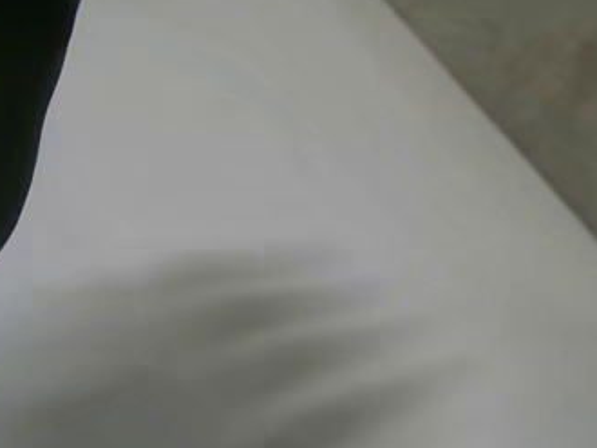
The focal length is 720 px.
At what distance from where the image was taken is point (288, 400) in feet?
0.779

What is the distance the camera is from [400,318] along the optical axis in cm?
31.6

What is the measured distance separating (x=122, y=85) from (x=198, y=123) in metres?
0.037

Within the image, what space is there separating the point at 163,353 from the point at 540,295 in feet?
0.965

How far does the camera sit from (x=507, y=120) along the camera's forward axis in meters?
0.707

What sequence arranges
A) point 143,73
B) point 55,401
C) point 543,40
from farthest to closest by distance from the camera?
1. point 543,40
2. point 143,73
3. point 55,401

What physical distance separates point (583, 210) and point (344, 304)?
44.4cm

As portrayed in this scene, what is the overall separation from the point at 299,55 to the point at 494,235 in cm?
17.8

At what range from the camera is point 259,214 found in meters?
0.308

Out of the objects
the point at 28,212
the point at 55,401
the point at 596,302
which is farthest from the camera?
the point at 596,302

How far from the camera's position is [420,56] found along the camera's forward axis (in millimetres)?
712

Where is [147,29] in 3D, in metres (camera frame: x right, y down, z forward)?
(-0.075, -0.098, 0.366)

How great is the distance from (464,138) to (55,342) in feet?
1.502

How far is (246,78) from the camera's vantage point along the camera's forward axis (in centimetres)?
39.7

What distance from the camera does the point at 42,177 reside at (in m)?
0.243

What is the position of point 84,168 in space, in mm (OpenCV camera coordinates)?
(-75, -20, 259)

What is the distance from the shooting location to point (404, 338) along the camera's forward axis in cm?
30.7

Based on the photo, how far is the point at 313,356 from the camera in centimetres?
26.1

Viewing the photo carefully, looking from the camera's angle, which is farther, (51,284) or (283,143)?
(283,143)

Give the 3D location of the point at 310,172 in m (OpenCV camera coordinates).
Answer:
(0.007, -0.026, 0.361)

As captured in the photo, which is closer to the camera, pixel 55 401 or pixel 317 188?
pixel 55 401

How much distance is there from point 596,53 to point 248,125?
17.23 inches

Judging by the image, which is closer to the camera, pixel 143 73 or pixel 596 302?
pixel 143 73
